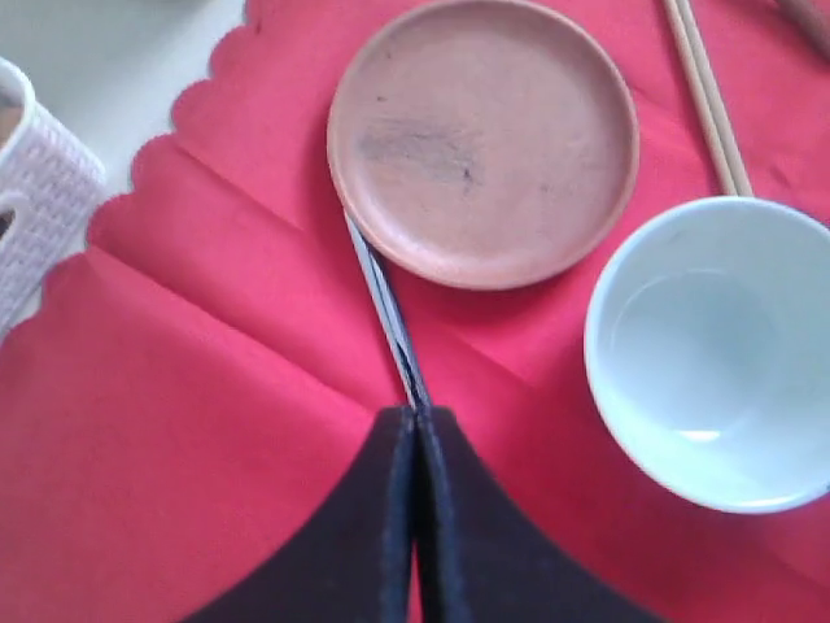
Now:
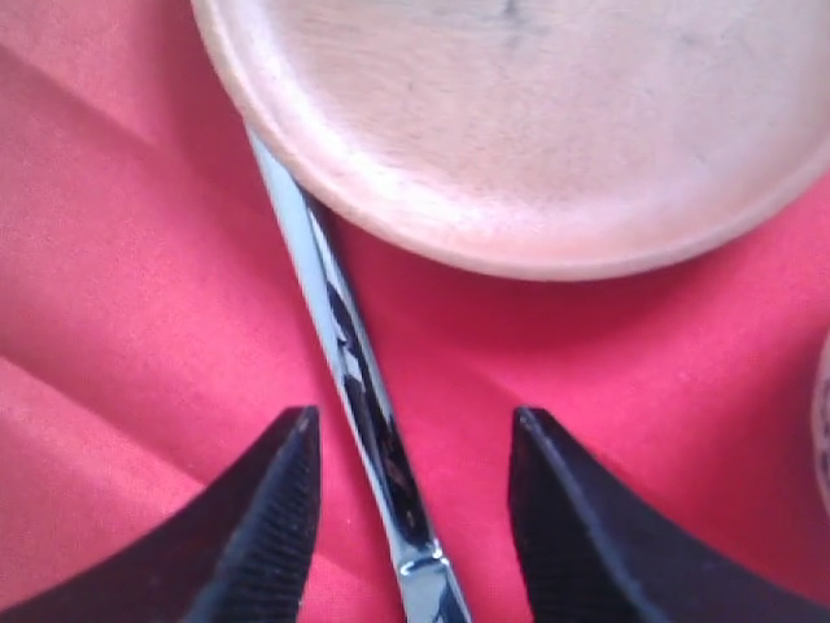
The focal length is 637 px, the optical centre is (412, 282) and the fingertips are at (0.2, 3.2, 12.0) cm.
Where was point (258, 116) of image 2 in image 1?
[357, 219]
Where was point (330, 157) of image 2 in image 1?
[388, 237]
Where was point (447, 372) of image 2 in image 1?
[438, 333]
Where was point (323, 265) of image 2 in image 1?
[379, 284]
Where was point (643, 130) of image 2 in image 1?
[524, 226]
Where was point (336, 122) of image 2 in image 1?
[390, 222]
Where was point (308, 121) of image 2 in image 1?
[378, 221]
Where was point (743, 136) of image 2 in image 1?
[566, 229]
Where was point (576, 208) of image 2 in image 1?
[494, 259]
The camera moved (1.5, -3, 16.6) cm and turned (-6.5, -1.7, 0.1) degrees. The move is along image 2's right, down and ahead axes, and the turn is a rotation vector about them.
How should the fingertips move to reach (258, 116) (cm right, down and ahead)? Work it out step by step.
Same point in image 1: (357, 219)
Lens distortion: small
Corrected for the turn = (357, 219) rotated by (6.5, 1.7, -0.1) degrees = (375, 145)
Shift in x = 375 - 258 = 117 px
Pixels from centre = 375 - 412 = -37 px
Depth = (focal length * move right - pixels from centre * move ahead) / shift = (637 * 1.5 - (-37) * 16.6) / 117 = (955.5 - (-614.2)) / 117 = 1569.7 / 117 = 13.4 cm
Right of the camera = (x - centre x) * depth / focal length = (258 - 412) * 13.4 / 637 = -3.2 cm
Down from the camera = (y - centre y) * depth / focal length = (116 - 282) * 13.4 / 637 = -3.5 cm
From the fingertips = (right, down, depth) - fingertips = (-3.2, -3.5, 13.4) - (0.2, 3.2, 12.0) = (-3.4, -6.7, 1.4) cm
If I closed now, would that point be between the fingertips? no
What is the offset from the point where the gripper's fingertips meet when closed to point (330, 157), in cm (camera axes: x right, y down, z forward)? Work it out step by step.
Same point in image 1: (388, 237)
Lens distortion: small
Corrected for the turn = (388, 237) rotated by (6.5, 1.7, -0.1) degrees = (407, 164)
Shift in x = 407 - 330 = 77 px
Pixels from centre = 407 - 412 = -5 px
Depth = (focal length * move right - pixels from centre * move ahead) / shift = (637 * 1.5 - (-5) * 16.6) / 77 = (955.5 - (-83)) / 77 = 1038.5 / 77 = 13.5 cm
Right of the camera = (x - centre x) * depth / focal length = (330 - 412) * 13.5 / 637 = -1.7 cm
Down from the camera = (y - centre y) * depth / focal length = (157 - 282) * 13.5 / 637 = -2.6 cm
From the fingertips = (right, down, depth) - fingertips = (-1.7, -2.6, 13.5) - (0.2, 3.2, 12.0) = (-1.9, -5.8, 1.5) cm
If I closed now, would that point be between the fingertips? no
